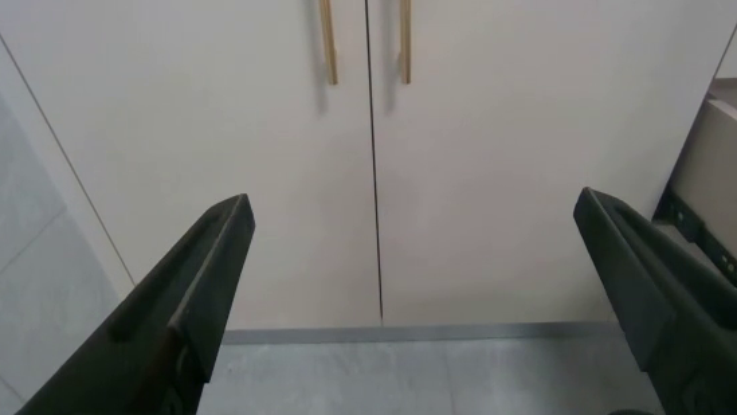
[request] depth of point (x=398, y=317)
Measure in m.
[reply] 0.772 meters
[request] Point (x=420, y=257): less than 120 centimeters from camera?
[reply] yes
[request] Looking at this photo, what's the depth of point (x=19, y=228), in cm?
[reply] 55.4 centimeters
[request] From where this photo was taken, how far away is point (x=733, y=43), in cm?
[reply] 49.1 centimeters
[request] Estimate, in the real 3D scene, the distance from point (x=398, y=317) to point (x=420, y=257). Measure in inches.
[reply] 5.9 inches
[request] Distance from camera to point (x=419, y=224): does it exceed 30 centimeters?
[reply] yes
